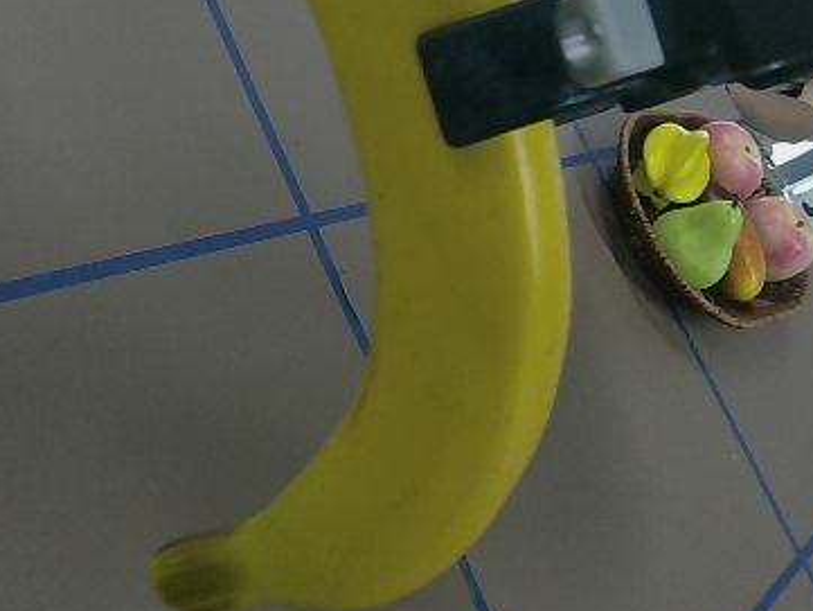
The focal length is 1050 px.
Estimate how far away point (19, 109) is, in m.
0.58
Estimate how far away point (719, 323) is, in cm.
100.9
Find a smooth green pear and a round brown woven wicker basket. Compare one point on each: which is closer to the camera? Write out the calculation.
Smooth green pear: at (699, 233), depth ≈ 93.2 cm
Round brown woven wicker basket: at (780, 296), depth ≈ 105.3 cm
Comparison: 93.2 < 105.3
Closer: smooth green pear
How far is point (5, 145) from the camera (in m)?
0.56
